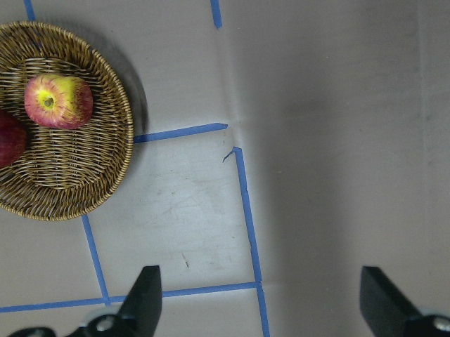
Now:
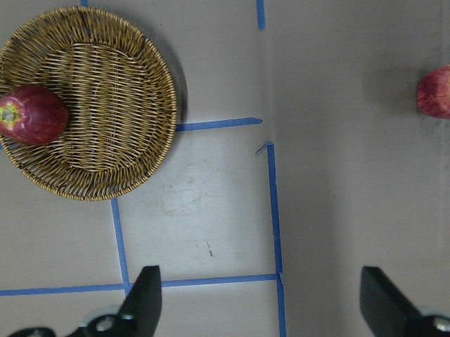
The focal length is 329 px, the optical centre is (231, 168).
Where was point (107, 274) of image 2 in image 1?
[86, 289]
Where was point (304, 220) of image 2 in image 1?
[280, 226]
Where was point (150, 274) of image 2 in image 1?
on the gripper
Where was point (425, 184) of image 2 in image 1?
[407, 182]
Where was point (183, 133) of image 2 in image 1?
[147, 143]
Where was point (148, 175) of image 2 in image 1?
[110, 192]
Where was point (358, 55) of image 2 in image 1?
[324, 47]
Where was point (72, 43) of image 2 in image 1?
[23, 58]
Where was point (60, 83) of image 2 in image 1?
[16, 101]
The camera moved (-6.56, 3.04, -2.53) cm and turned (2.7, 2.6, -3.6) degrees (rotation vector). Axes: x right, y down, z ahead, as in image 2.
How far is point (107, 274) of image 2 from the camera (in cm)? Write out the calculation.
Match in image 1: (86, 289)
Lens distortion: small
Corrected for the turn = (86, 289) rotated by (-2.7, -2.6, 3.6) degrees = (57, 300)
Parallax in x = 57 - 107 = -50 px
Pixels from centre = 57 - 231 = -174 px
Depth = (focal length * move right - pixels from centre * move ahead) / parallax = (329 * (-6.56) - (-174) * (-2.53)) / (-50) = (-2158.24 - 440.22) / (-50) = -2598.46 / (-50) = 52.0 cm
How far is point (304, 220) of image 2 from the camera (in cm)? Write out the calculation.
Match in image 1: (280, 226)
Lens distortion: small
Corrected for the turn = (280, 226) rotated by (-2.7, -2.6, 3.6) degrees = (261, 244)
Parallax in x = 261 - 304 = -43 px
Pixels from centre = 261 - 231 = 30 px
Depth = (focal length * move right - pixels from centre * move ahead) / parallax = (329 * (-6.56) - 30 * (-2.53)) / (-43) = (-2158.24 - (-75.9)) / (-43) = -2082.34 / (-43) = 48.4 cm
